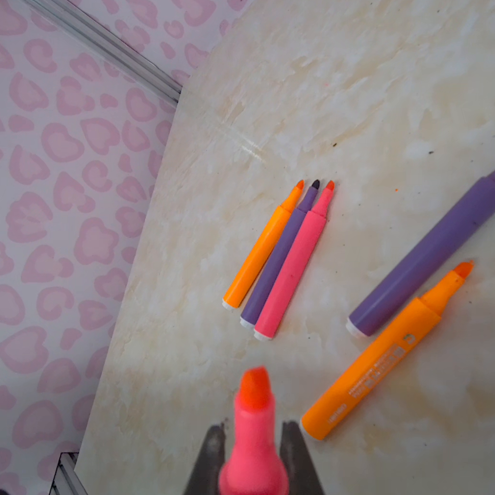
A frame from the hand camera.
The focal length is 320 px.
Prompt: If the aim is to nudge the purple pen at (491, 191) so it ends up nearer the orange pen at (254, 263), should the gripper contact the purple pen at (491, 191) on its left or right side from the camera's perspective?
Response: right

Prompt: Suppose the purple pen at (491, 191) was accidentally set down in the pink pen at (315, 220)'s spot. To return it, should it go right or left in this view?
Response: right

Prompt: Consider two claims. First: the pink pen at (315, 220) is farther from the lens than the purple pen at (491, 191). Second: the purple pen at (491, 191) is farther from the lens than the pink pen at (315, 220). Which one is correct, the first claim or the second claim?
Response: the first claim

